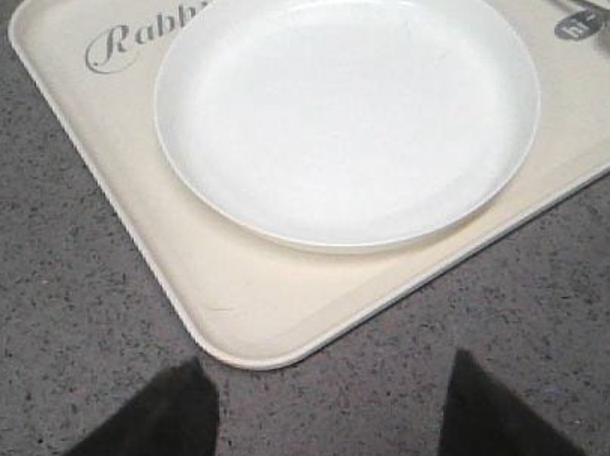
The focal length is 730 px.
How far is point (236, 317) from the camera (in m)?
0.310
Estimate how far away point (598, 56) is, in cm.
38.0
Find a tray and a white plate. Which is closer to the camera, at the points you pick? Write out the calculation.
Tray: pixel (260, 303), depth ≈ 31.3 cm
White plate: pixel (347, 105), depth ≈ 36.8 cm
Depths: 31.3 < 36.8
Closer: tray
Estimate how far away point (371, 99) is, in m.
0.370
